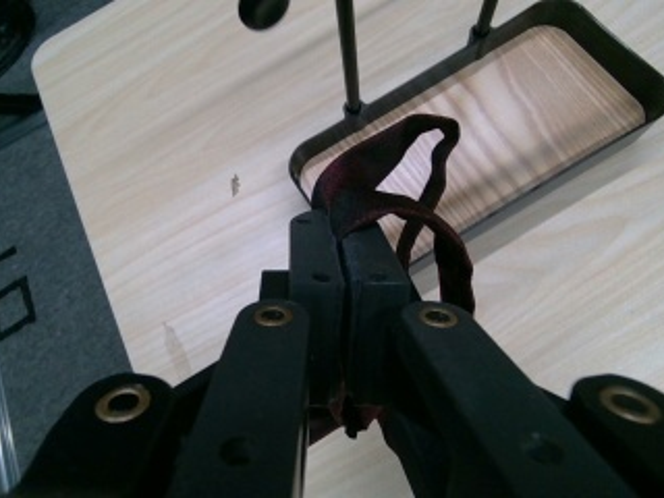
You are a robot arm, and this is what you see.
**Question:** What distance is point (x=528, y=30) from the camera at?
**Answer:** The camera is 0.298m from point (x=528, y=30).

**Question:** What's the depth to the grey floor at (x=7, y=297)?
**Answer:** Maybe 1.012m.

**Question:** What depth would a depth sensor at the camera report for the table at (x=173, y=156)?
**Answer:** Roughly 0.319m from the viewpoint.

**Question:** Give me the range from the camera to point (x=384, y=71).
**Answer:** I'd say 0.316m.

